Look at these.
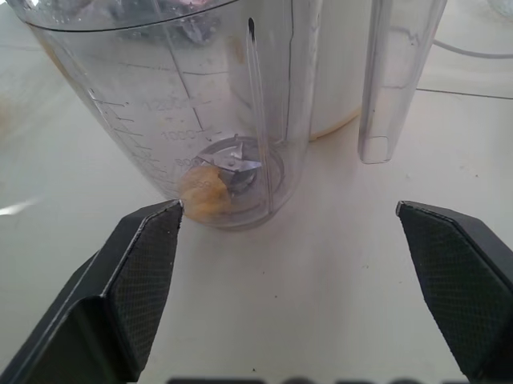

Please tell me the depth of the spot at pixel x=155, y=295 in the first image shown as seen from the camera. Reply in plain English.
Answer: In camera coordinates, the spot at pixel x=155, y=295 in the first image shown has a depth of 7.6 centimeters.
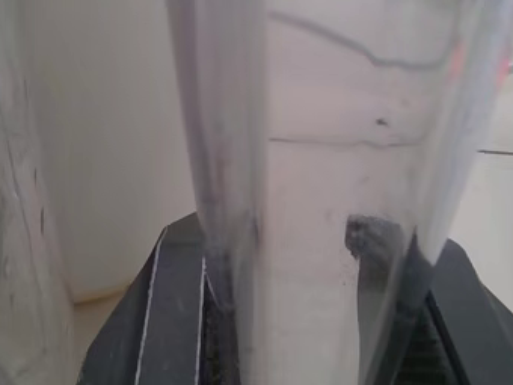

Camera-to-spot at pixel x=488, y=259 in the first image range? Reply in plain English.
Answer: The depth of the spot at pixel x=488, y=259 in the first image is 6.4 centimeters.
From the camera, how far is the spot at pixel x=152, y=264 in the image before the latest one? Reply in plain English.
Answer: The spot at pixel x=152, y=264 in the image before the latest one sits 7.5 centimeters from the camera.
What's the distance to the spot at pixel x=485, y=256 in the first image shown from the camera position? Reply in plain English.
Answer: From the lens, the spot at pixel x=485, y=256 in the first image shown is about 6.4 centimeters away.
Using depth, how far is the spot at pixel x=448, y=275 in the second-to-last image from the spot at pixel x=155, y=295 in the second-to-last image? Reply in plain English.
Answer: The actual distance between the spot at pixel x=448, y=275 in the second-to-last image and the spot at pixel x=155, y=295 in the second-to-last image is close to 7.0 centimeters.
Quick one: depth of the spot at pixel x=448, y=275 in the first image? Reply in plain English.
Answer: The camera is separated from the spot at pixel x=448, y=275 in the first image by 7.5 centimeters.
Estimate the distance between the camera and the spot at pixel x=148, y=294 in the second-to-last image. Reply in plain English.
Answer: Along the camera's viewing axis, the spot at pixel x=148, y=294 in the second-to-last image is 7.2 centimeters out.
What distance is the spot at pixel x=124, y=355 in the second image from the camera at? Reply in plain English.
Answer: The camera sees the spot at pixel x=124, y=355 in the second image at a depth of 6.1 centimeters.
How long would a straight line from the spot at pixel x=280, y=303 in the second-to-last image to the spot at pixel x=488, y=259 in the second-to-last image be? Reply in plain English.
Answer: distance from the spot at pixel x=280, y=303 in the second-to-last image to the spot at pixel x=488, y=259 in the second-to-last image is roughly 13.1 centimeters
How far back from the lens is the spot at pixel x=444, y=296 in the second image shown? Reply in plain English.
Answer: The spot at pixel x=444, y=296 in the second image shown sits 7.0 centimeters from the camera.
